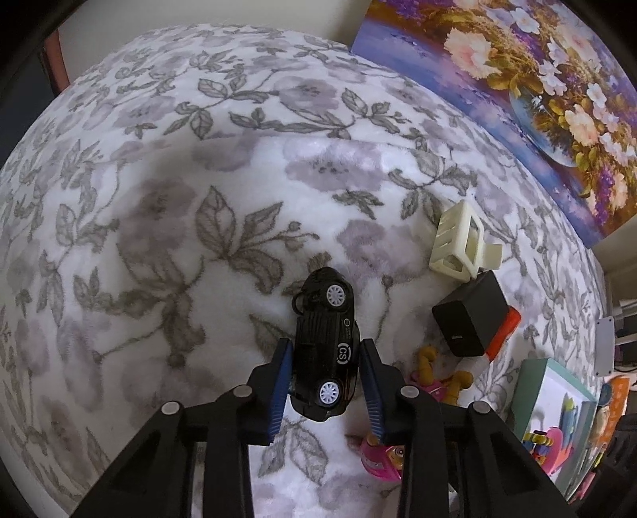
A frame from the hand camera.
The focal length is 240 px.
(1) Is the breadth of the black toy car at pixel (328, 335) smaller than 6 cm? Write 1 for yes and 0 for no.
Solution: 1
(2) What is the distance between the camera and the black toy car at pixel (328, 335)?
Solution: 10.1 cm
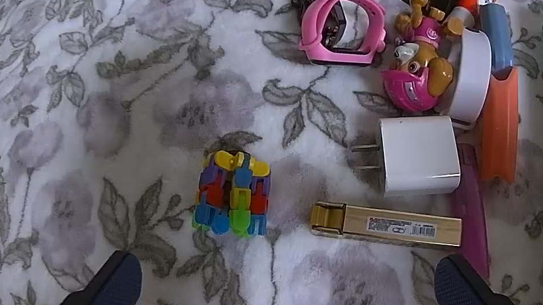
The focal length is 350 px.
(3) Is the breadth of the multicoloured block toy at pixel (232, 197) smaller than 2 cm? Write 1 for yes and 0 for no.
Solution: 0
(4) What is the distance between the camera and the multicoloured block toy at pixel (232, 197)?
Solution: 17.2 cm
